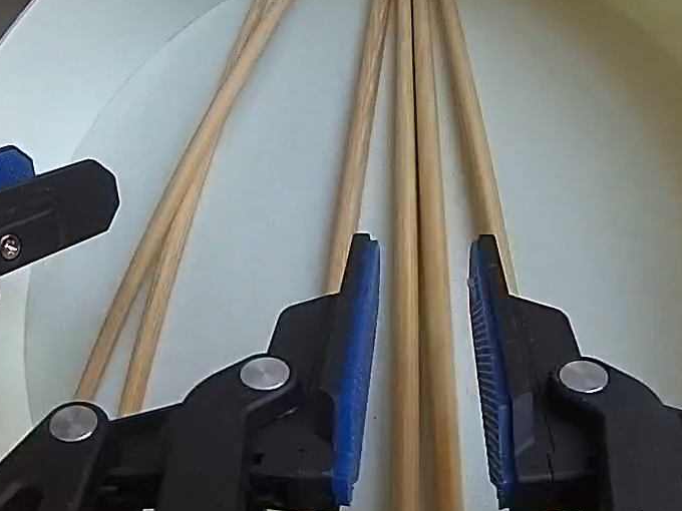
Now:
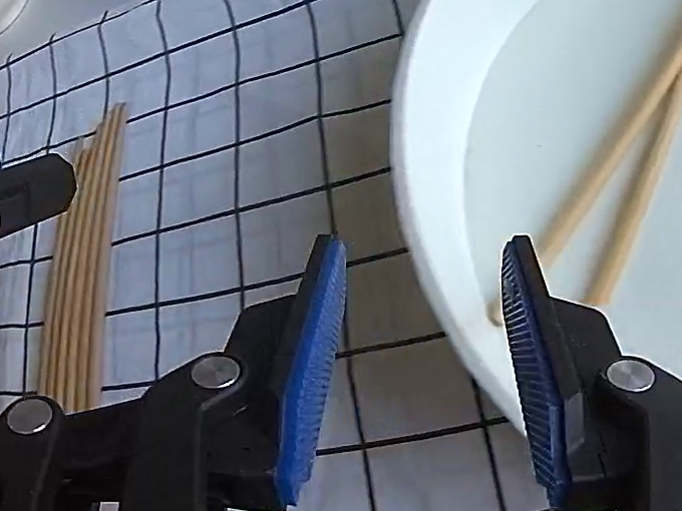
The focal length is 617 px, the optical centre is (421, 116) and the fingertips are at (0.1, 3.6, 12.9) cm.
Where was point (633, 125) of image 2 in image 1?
[136, 272]
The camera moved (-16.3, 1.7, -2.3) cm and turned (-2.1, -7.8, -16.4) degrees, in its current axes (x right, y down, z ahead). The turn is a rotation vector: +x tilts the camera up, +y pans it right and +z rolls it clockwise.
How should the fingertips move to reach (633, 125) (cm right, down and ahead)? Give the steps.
Same point in image 1: (136, 272)
Lens distortion: too large to triangulate
Depth by eye ~ 22.5 cm
Right of the camera ~ 8.0 cm
Down from the camera ~ 0.4 cm
Offset = (right, down, depth) - fingertips = (8.0, 0.4, 22.5) - (0.1, 3.6, 12.9) = (7.9, -3.2, 9.6) cm
Between the fingers? no
